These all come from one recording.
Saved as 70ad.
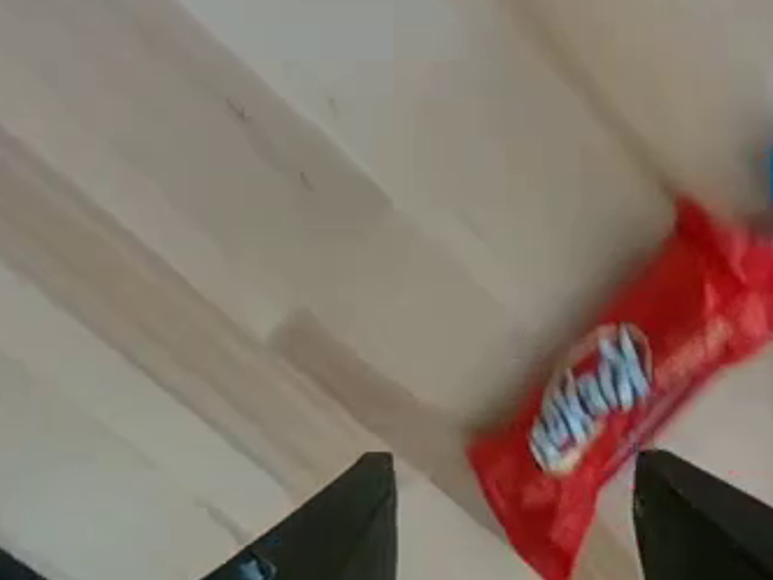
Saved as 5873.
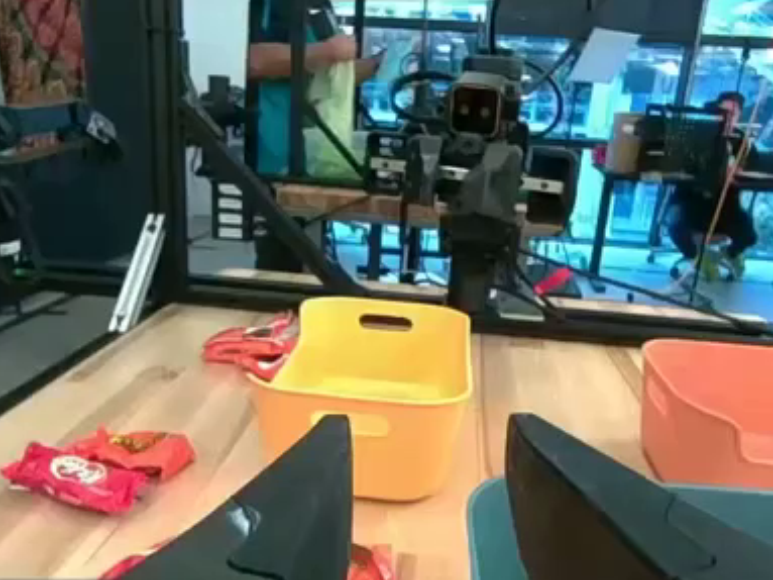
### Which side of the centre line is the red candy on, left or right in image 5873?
Left

